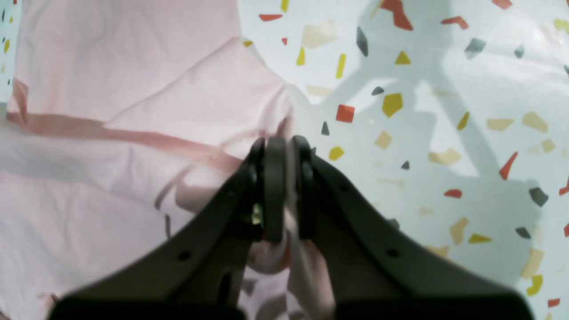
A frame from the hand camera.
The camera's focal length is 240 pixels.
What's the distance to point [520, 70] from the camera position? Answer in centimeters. It's 10.8 centimeters away.
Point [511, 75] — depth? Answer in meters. Depth: 0.109 meters.
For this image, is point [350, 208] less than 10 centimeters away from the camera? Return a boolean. True
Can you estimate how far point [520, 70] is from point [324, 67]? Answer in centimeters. That's roughly 8.8 centimeters.
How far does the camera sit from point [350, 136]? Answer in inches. About 5.0 inches.
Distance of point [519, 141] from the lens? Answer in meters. Roughly 0.110 meters from the viewpoint.
